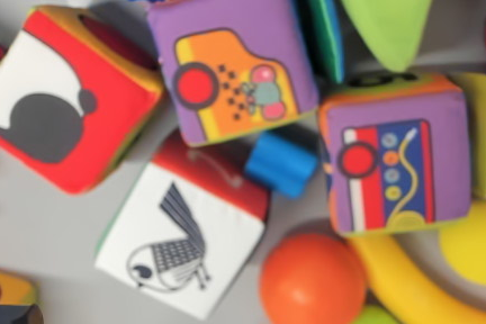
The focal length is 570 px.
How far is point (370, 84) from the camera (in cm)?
34.4
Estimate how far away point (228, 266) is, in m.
0.342
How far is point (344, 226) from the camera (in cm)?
33.1
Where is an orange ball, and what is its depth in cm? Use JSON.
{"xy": [312, 286], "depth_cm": 36.1}
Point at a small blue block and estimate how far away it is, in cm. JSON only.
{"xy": [280, 164], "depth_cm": 36.9}
